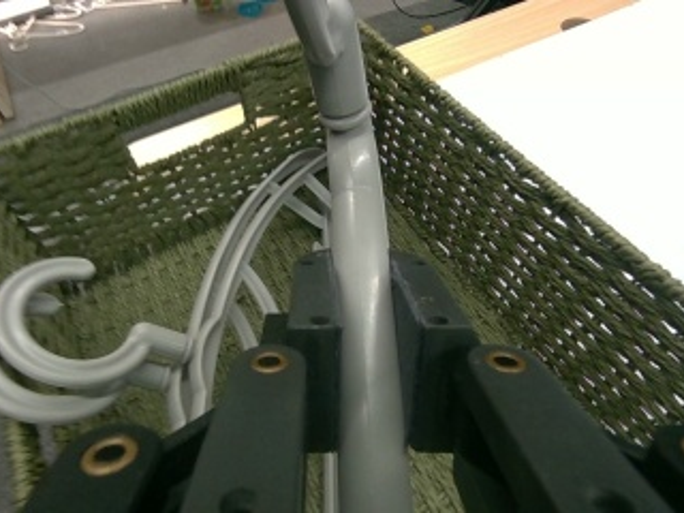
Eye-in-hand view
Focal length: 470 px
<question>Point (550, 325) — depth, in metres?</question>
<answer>0.276 metres, roughly.</answer>
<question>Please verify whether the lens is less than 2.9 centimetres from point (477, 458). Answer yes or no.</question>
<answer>no</answer>
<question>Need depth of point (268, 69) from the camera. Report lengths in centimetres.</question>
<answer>Looks like 30.4 centimetres.</answer>
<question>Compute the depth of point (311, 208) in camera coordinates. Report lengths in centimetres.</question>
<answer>Somewhere near 35.1 centimetres.</answer>
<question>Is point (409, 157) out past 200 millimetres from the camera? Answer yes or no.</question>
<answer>yes</answer>
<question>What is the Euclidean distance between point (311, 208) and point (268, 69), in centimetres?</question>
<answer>Close to 10.2 centimetres.</answer>
